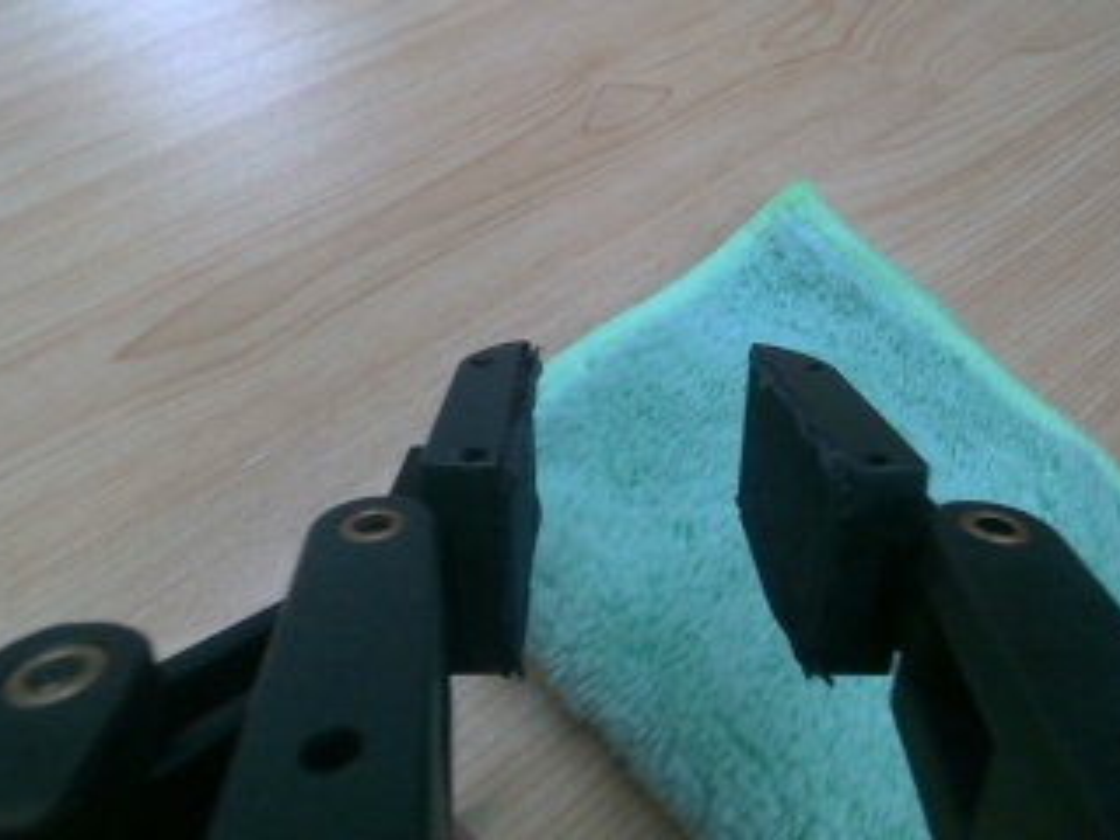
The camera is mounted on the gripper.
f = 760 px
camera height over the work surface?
14.7 cm.
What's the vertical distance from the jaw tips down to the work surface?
5.4 cm.
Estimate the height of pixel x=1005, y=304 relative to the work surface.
0.0 cm.
